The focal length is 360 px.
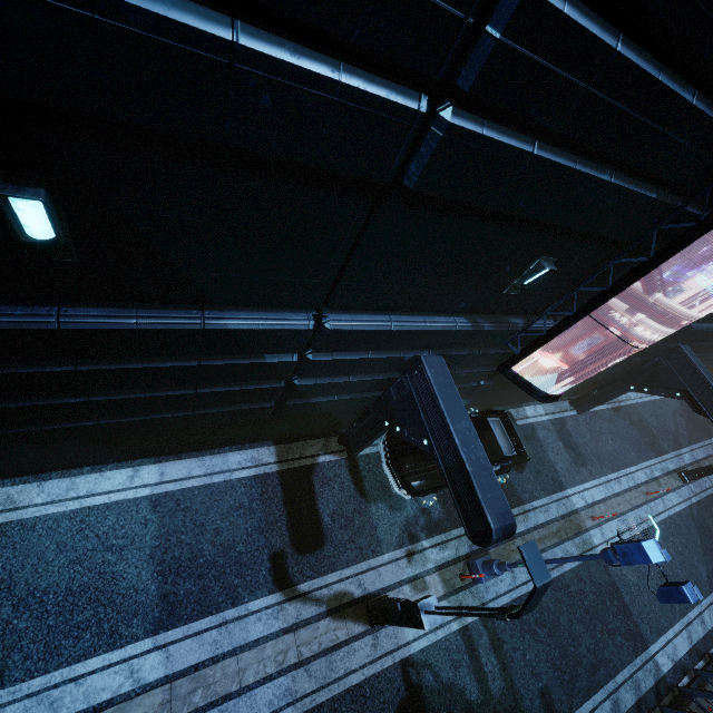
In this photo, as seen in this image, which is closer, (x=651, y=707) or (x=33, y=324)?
(x=33, y=324)

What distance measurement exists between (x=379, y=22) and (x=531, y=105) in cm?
167

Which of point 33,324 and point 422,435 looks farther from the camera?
point 422,435

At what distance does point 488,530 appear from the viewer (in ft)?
19.8

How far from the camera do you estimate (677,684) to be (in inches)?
445

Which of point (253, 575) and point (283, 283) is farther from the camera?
point (253, 575)

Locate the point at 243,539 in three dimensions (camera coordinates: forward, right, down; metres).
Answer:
(8.71, -2.76, 4.48)

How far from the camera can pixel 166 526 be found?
824cm

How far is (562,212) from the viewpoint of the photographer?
469 centimetres

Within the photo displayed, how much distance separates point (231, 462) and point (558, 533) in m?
11.4

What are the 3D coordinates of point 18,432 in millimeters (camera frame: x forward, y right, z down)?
(5676, -5383, 1215)

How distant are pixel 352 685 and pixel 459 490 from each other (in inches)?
218

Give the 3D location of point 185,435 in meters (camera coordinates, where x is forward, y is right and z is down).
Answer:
(8.18, -3.92, 1.80)

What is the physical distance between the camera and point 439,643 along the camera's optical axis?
9.23 m

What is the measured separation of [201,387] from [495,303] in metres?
5.61

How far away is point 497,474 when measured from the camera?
37.0 ft

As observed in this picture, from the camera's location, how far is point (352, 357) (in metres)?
6.68

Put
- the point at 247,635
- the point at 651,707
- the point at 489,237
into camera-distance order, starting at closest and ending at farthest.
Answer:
the point at 489,237, the point at 247,635, the point at 651,707

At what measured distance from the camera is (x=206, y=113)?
2.60 meters

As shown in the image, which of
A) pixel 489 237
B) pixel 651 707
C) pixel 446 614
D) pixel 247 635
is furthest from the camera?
pixel 651 707

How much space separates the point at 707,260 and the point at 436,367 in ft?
20.1

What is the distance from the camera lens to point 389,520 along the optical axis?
10.4m

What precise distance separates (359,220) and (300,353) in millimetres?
3067
